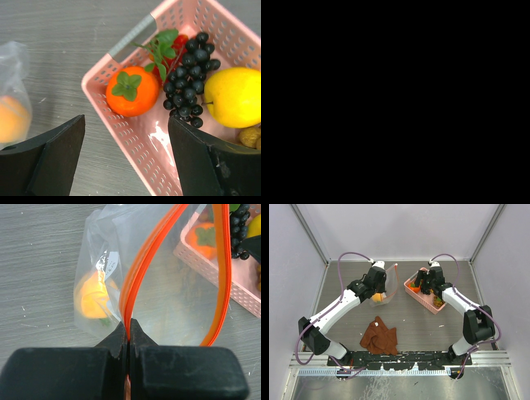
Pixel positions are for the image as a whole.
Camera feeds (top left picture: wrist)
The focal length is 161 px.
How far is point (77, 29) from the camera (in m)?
0.356
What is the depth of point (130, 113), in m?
0.246
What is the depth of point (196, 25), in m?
0.262
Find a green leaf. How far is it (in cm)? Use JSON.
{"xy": [132, 91], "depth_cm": 23.9}
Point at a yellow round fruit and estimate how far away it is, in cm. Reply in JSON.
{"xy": [234, 98], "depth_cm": 19.1}
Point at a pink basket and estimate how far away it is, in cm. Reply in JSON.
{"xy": [134, 135], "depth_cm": 26.7}
